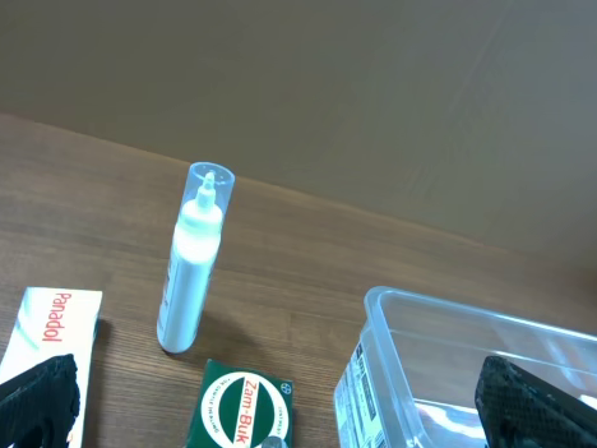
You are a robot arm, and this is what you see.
How much up or down, in end-effector terms, separates the jaws' aim from the green Zam-Buk box seen at (244, 409)?
Down 5.4 inches.
how much distance between gripper fingers and the bottle seen at (209, 183)
7.0 inches.
From the tips of the fingers, how far forward along the approach axis is the green Zam-Buk box seen at (244, 409)?
4.3 inches.
Lateral shift needed to align the end effector with the green Zam-Buk box seen at (244, 409)?
Left 0.9 inches.
